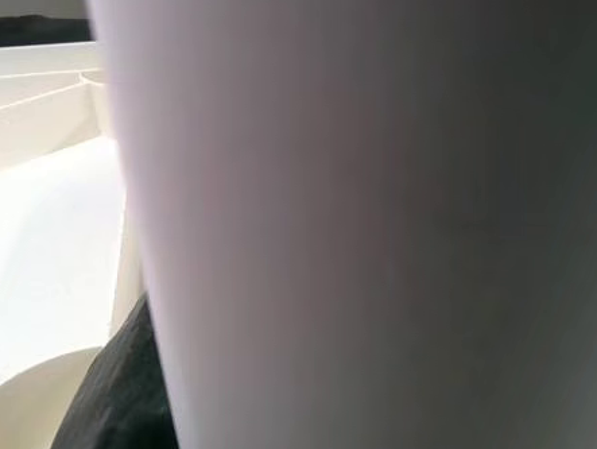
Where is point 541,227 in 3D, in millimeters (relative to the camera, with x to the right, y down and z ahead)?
(22, 0, 49)

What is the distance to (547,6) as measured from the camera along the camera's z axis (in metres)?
0.040

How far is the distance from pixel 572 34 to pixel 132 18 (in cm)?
3.9

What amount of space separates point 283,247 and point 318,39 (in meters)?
0.019

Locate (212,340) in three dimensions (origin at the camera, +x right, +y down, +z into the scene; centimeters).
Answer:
(-0.9, 1.2, 5.9)

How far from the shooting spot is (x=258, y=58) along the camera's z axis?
45 mm

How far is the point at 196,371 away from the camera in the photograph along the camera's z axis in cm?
6.1

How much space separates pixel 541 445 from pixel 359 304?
0.029 metres

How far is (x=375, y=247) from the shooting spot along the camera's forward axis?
0.049 meters

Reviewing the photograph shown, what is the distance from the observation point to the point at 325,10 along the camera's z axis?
42 mm

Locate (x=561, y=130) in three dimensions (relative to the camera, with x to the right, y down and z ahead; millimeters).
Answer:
(22, -8, 45)

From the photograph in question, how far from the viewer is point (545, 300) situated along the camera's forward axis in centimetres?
5.2

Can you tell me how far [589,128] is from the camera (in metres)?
0.045

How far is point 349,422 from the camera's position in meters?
0.059

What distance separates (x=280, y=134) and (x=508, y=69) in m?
0.019

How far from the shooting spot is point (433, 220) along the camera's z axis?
4.8cm

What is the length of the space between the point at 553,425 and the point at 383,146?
1.52 inches
